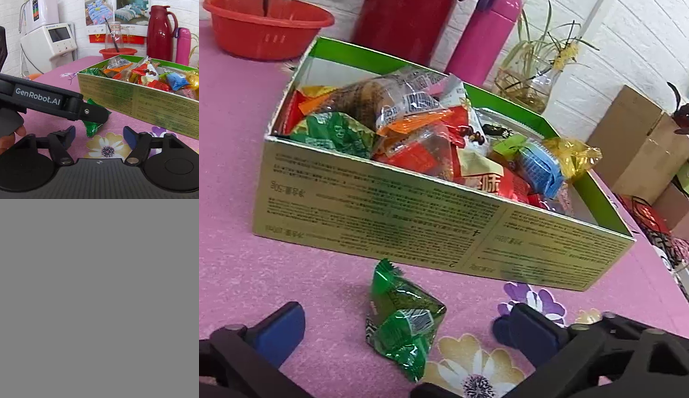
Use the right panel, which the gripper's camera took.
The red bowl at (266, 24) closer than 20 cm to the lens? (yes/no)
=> no
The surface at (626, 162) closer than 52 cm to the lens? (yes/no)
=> no
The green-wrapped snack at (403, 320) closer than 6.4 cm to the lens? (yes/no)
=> no
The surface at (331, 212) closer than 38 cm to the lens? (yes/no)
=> yes
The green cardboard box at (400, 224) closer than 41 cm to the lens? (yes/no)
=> yes
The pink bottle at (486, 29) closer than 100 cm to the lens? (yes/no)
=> yes
